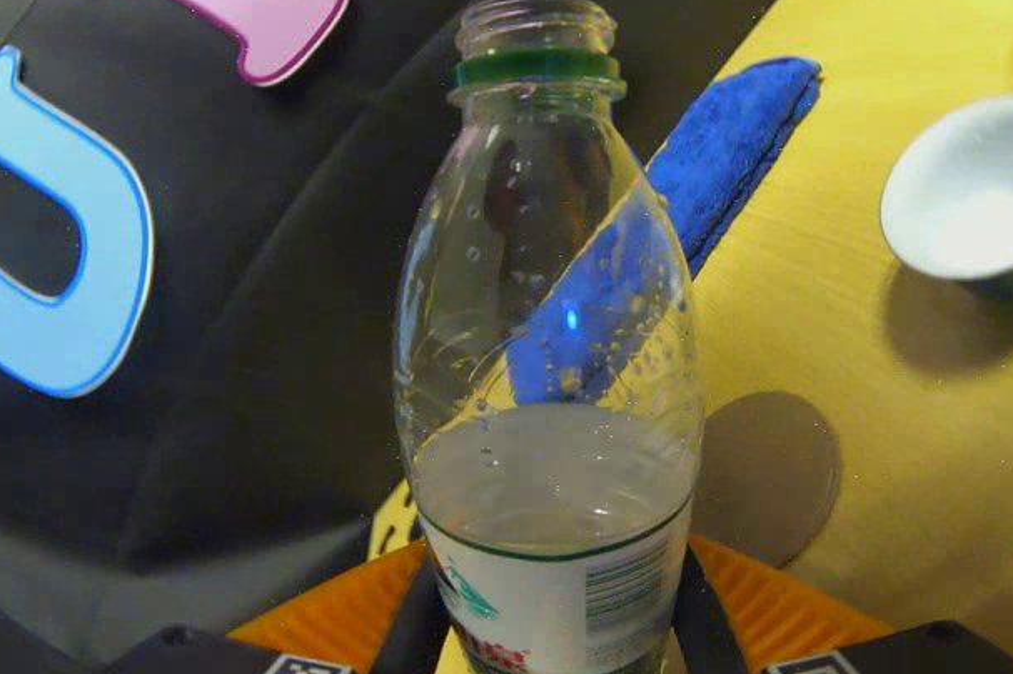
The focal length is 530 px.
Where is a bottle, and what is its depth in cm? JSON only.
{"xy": [549, 376], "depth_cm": 8.3}
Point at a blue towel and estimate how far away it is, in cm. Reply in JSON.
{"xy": [586, 322], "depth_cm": 8.4}
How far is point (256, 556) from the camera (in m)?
0.51
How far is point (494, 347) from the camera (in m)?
0.08
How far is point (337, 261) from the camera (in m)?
0.41
